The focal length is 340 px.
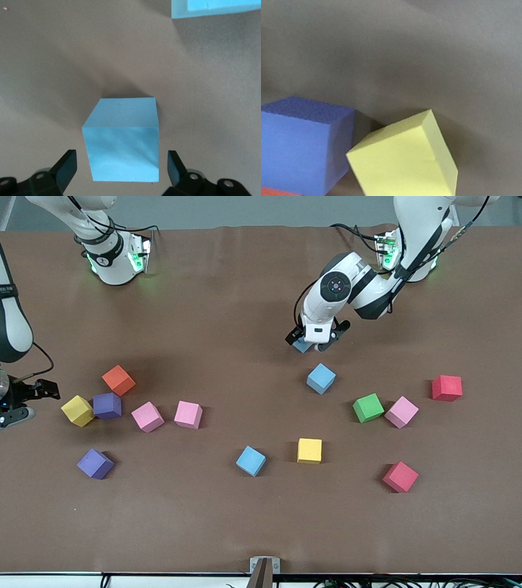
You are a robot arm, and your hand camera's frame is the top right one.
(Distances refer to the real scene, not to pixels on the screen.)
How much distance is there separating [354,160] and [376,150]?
0.72 inches

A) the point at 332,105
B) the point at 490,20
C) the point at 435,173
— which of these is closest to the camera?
the point at 435,173

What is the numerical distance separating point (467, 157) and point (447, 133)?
0.089 feet

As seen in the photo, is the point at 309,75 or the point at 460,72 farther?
the point at 309,75

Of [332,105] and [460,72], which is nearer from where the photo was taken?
[460,72]

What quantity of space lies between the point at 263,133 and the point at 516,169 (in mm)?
203

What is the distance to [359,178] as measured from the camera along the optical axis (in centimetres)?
25.1

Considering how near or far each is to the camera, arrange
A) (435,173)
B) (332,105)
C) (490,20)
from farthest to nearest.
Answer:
1. (332,105)
2. (490,20)
3. (435,173)

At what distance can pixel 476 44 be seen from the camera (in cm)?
27.3

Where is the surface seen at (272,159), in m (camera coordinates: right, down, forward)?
(-0.087, 0.046, 0.265)

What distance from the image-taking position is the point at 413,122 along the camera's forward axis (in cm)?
26.2

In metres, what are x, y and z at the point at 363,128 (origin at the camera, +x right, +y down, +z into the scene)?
(-0.024, 0.027, 0.308)

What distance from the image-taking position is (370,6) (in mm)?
288

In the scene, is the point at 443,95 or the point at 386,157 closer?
the point at 386,157

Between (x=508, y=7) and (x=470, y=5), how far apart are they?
3.0 cm

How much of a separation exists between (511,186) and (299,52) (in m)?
0.22

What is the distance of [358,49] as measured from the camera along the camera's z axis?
0.973 feet

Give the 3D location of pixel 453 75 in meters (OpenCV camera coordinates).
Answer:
(0.052, -0.019, 0.281)

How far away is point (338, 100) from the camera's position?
0.31 m

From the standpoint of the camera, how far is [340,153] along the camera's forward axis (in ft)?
0.94

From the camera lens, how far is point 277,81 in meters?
0.32

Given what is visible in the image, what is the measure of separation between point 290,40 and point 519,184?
0.23 meters

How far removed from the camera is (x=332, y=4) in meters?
0.29
